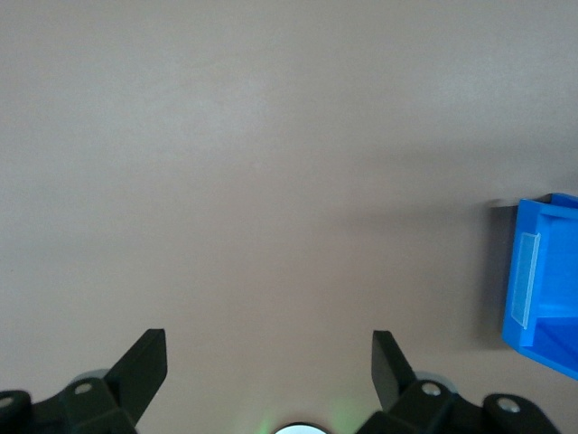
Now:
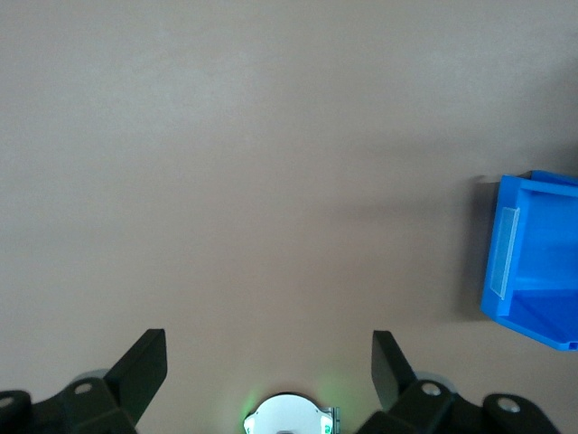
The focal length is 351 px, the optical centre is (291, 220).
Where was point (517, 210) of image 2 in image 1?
[537, 235]
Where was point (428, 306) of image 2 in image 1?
[446, 334]
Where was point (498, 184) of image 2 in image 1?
[515, 209]
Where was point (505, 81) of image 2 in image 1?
[520, 104]
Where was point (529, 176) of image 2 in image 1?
[549, 200]
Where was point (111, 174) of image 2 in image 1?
[123, 201]
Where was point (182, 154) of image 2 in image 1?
[193, 181]
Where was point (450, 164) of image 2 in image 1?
[464, 188]
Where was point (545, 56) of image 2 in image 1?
[561, 77]
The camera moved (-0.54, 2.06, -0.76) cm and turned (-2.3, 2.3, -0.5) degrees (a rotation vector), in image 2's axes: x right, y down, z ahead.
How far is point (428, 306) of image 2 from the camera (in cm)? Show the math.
Same point in image 1: (446, 334)
Lens distortion: small
Corrected for the turn = (446, 334) rotated by (2.3, -2.3, 0.5) degrees = (427, 318)
Disparity in y = 318 - 306 = 12 px
Pixels from centre = 318 - 220 = 98 px
Depth = (focal length · move down - pixels from centre · move ahead) / disparity = (351 · 2.06 - 98 · (-0.76)) / 12 = (723.06 - (-74.48)) / 12 = 797.54 / 12 = 66.5 cm
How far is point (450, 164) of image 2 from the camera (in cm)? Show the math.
Same point in image 1: (464, 188)
Lens distortion: small
Corrected for the turn = (464, 188) rotated by (2.3, -2.3, 0.5) degrees = (448, 176)
Disparity in y = 176 - 164 = 12 px
Pixels from centre = 176 - 220 = -44 px
Depth = (focal length · move down - pixels from centre · move ahead) / disparity = (351 · 2.06 - (-44) · (-0.76)) / 12 = (723.06 - 33.44) / 12 = 689.62 / 12 = 57.5 cm
